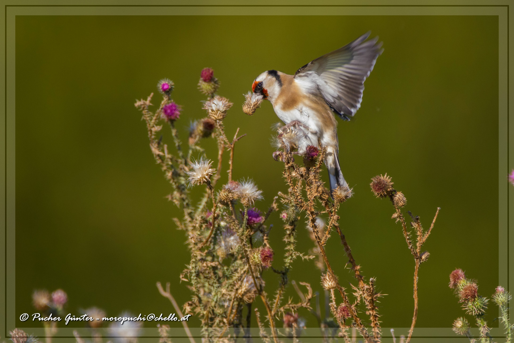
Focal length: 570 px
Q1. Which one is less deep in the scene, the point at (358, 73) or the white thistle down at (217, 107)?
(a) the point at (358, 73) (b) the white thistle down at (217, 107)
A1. (b)

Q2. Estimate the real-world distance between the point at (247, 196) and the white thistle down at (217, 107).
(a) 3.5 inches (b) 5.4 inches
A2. (a)

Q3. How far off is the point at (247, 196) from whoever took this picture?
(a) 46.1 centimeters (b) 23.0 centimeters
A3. (a)

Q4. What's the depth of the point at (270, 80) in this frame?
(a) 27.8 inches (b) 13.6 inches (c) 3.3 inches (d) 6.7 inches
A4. (a)

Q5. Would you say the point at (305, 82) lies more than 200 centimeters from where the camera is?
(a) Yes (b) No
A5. (b)

